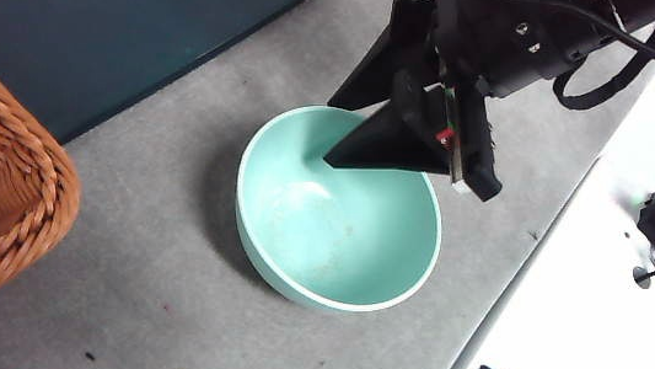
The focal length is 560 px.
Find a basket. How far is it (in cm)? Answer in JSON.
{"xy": [5, 185], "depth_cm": 24.8}
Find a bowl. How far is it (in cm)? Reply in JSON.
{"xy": [343, 240], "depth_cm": 35.5}
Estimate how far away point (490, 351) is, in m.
0.374
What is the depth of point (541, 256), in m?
0.424
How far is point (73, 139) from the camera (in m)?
0.309
